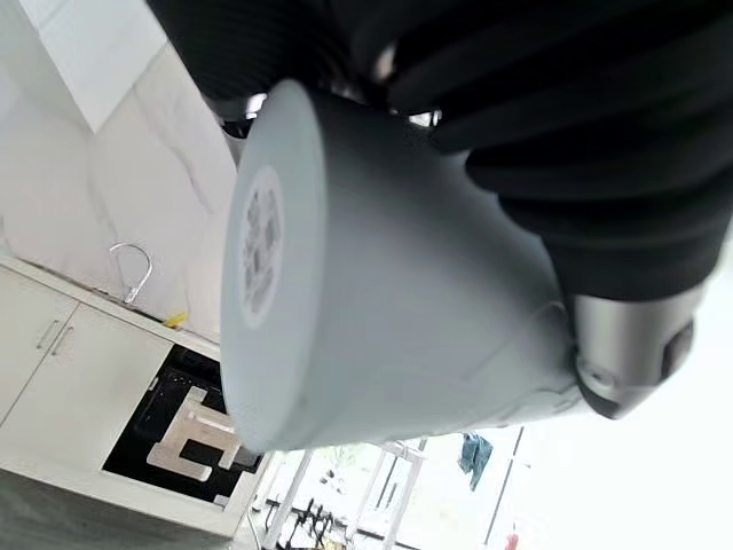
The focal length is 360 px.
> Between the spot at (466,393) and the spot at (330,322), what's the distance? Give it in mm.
around 37 mm
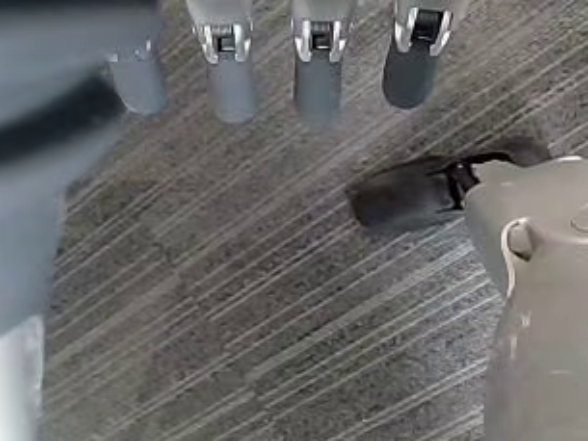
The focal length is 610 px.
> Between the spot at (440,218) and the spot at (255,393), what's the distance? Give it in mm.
around 275 mm
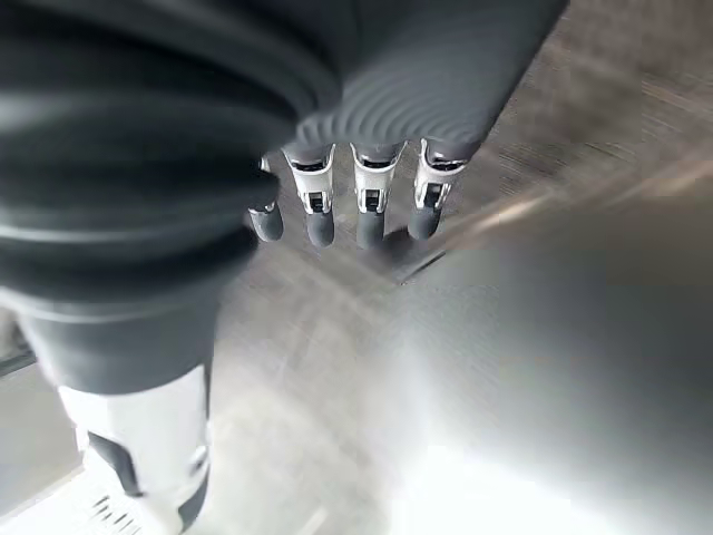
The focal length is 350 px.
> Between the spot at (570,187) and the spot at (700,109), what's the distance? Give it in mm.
around 154 mm
